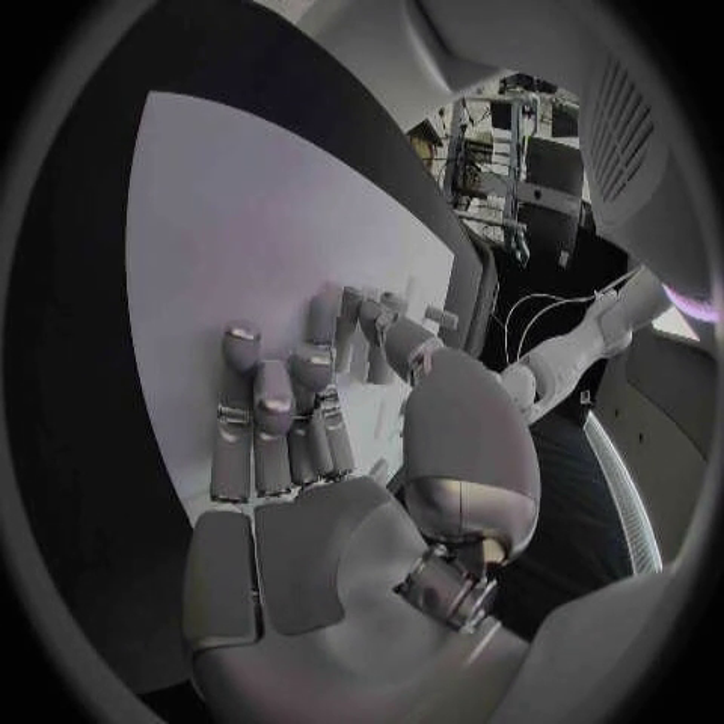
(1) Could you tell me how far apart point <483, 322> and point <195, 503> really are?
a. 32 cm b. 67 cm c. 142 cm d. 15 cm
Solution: c
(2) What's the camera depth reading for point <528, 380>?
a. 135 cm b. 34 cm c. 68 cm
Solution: b
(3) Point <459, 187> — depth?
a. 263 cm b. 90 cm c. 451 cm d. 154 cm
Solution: b
